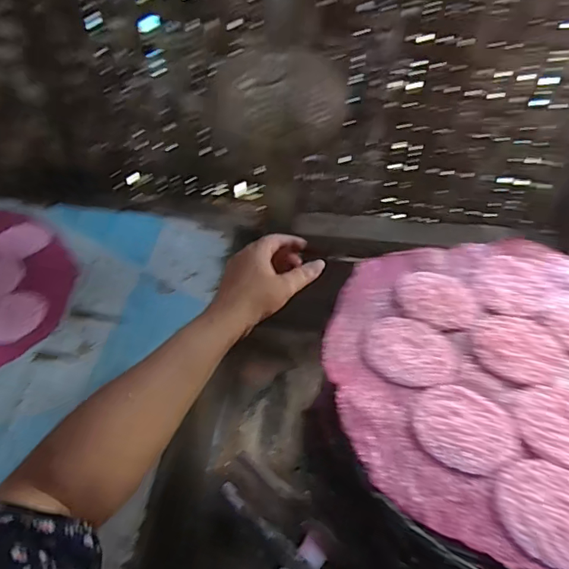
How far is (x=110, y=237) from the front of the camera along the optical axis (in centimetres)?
69.2

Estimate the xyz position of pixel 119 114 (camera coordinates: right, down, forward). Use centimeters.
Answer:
(-30.0, -30.4, 85.2)

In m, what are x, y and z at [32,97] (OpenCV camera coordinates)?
(-0.448, -0.329, 0.830)

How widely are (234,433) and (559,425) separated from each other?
482 mm

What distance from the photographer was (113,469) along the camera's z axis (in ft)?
1.059

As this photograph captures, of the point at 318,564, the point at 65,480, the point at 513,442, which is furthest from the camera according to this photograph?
the point at 318,564

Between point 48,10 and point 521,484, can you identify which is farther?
point 48,10

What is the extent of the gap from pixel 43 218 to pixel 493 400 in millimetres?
707

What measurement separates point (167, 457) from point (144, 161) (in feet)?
2.145

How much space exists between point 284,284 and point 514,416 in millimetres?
222

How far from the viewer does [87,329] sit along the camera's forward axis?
556 millimetres

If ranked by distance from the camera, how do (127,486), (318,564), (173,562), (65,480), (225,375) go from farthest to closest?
(225,375) > (318,564) > (173,562) > (127,486) > (65,480)

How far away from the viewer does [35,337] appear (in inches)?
21.70

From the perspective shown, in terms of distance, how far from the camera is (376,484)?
0.344 m

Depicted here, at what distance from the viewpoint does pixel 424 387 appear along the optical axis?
41.3 centimetres

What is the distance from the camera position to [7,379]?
503 mm

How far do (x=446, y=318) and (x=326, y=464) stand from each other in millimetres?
188

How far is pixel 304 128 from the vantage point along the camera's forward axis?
0.632 m

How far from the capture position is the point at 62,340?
54.4 centimetres

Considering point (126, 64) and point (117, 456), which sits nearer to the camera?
point (117, 456)

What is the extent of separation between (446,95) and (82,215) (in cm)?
61.0

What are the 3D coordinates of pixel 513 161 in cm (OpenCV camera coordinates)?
(39.1, -20.8, 84.6)

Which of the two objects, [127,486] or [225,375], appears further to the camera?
[225,375]
